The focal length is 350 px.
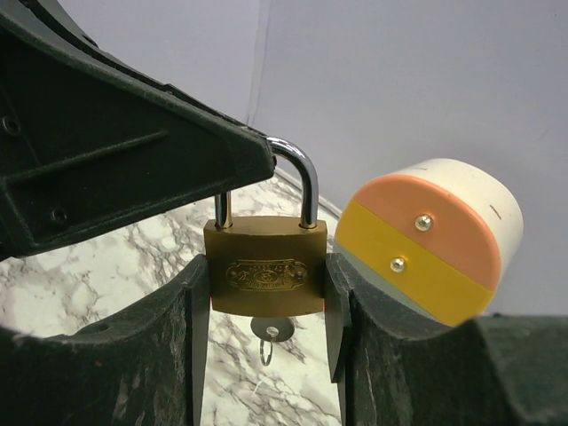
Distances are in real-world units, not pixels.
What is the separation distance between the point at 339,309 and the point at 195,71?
0.791 metres

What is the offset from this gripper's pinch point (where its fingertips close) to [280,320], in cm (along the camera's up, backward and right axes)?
(-2.8, -0.2, 0.5)

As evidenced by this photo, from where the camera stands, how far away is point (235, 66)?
844 mm

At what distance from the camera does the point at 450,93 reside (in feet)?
1.950

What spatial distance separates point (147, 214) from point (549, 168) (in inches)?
24.23

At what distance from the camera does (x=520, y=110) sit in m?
0.535

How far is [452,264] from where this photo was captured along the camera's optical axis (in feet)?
1.444

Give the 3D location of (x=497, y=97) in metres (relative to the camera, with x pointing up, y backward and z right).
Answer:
(0.187, -0.550, 0.337)

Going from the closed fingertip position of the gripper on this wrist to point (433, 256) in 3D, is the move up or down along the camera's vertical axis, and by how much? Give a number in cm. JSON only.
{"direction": "down", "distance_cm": 3.7}

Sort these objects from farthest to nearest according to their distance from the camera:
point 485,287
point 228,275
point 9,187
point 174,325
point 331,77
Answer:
point 331,77, point 485,287, point 228,275, point 9,187, point 174,325

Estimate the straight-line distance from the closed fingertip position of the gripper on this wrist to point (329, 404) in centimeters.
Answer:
37.2

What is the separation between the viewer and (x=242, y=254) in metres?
0.132

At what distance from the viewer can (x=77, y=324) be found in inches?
17.44

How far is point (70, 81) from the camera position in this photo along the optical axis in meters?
0.106

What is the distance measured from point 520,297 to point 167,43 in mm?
822

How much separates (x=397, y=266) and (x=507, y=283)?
0.934ft

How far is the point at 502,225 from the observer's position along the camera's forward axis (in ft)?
1.459

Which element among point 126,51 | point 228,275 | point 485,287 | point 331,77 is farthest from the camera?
point 331,77

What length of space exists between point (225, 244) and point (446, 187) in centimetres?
38.3

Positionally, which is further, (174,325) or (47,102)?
(47,102)

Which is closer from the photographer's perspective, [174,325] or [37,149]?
[174,325]

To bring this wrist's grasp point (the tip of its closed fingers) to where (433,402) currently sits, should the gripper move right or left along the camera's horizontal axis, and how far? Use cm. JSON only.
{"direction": "right", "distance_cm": 2.8}

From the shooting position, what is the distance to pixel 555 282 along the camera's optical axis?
0.570 metres

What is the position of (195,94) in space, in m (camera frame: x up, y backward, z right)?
(0.279, -0.809, -0.209)

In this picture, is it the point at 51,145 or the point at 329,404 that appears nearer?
the point at 51,145

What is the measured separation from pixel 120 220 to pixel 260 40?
836 mm

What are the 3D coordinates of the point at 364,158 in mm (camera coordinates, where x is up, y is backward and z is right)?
(120, -746, 168)
